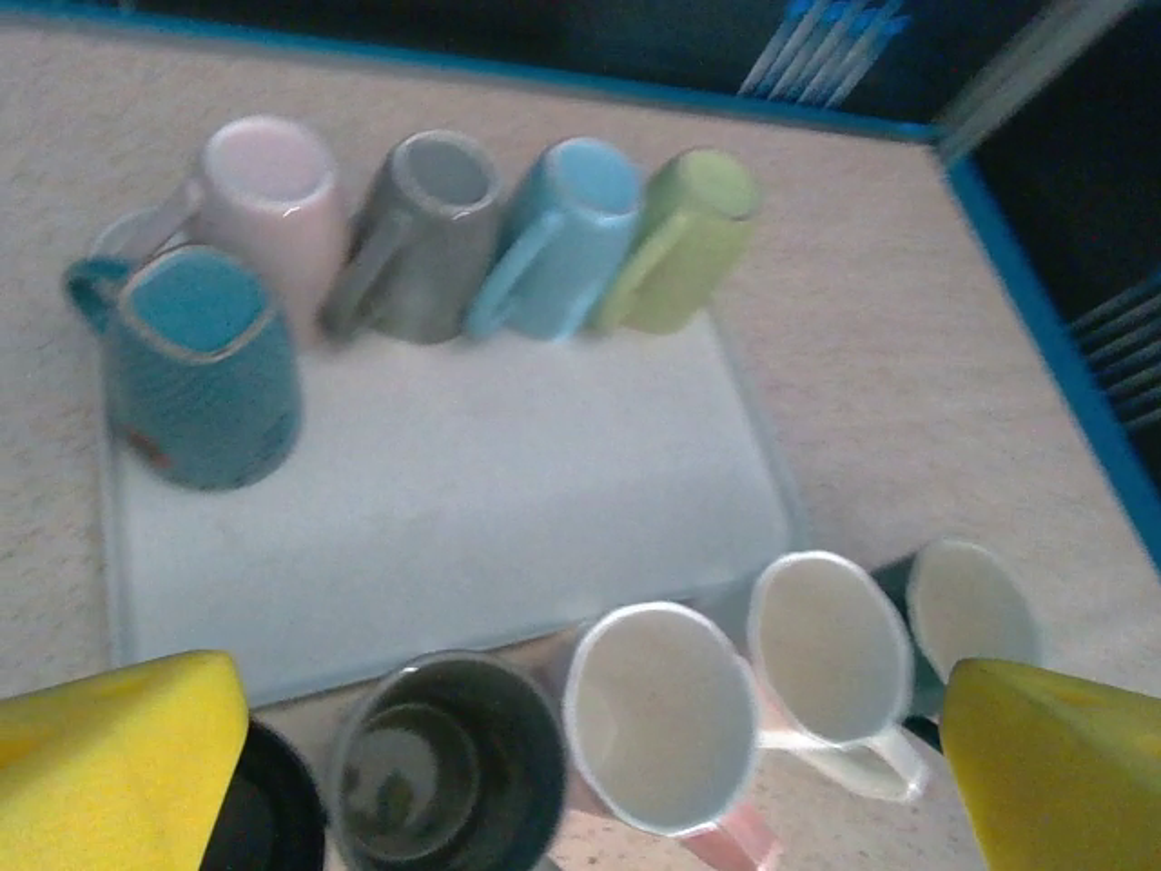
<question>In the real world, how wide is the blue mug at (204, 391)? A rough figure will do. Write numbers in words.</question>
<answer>eight centimetres</answer>
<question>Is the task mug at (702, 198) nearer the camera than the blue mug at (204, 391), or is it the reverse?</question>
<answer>the blue mug</answer>
